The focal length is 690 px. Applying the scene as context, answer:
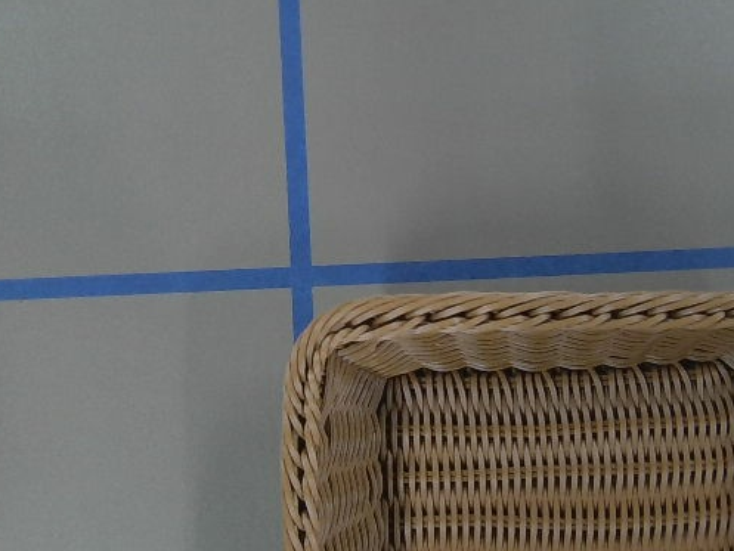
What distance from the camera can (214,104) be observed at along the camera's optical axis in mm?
338

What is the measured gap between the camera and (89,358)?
0.336 metres

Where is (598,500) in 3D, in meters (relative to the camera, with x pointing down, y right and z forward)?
(0.104, 0.107, 0.309)

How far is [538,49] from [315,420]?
207 millimetres

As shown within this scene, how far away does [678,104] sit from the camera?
0.330 metres

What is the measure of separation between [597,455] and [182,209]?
8.98 inches

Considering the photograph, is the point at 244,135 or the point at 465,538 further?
the point at 244,135

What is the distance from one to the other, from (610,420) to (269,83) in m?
0.228

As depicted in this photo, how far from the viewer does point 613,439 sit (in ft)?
1.015

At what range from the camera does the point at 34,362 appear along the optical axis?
1.107 ft

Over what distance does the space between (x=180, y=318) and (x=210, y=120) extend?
0.096 metres

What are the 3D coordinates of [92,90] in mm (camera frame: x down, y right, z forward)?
(-89, -132, 340)

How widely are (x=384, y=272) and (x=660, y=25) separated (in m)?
0.182

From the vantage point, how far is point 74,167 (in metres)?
0.339

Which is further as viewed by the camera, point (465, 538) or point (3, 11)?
point (3, 11)

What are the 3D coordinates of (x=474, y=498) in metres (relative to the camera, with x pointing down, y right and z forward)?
(0.103, 0.050, 0.313)

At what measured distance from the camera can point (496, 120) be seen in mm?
333

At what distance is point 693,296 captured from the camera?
0.851 ft

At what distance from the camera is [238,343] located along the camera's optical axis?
334 millimetres

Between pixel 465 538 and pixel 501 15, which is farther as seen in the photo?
pixel 501 15

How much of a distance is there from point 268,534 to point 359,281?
0.424ft
